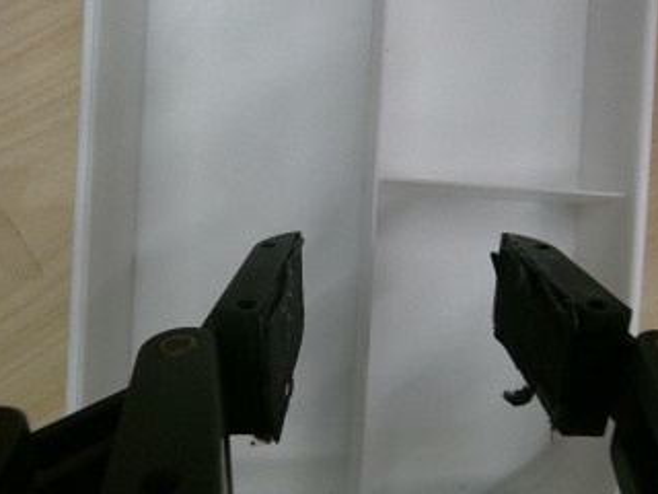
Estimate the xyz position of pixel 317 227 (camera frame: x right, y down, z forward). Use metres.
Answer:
(-0.003, -0.006, 0.148)

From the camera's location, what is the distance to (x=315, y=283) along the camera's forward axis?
14.8cm

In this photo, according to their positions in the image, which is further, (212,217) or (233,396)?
(212,217)

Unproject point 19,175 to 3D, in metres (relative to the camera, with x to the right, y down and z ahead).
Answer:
(-0.096, -0.022, 0.146)

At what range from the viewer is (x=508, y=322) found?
9.4cm

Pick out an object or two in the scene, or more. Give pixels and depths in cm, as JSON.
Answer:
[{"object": "white divided tray", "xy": [237, 124], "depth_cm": 14.7}]

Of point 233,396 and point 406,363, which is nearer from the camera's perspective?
point 233,396

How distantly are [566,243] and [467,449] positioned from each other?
79mm

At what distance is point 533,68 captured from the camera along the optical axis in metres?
0.15

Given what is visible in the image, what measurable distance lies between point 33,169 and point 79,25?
47 mm

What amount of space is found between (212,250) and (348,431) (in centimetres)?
7.5

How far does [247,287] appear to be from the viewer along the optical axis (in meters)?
0.08

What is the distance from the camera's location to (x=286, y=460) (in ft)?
0.49

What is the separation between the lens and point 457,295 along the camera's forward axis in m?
0.15

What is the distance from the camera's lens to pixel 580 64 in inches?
5.89

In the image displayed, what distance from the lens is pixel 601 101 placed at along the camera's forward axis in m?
0.14
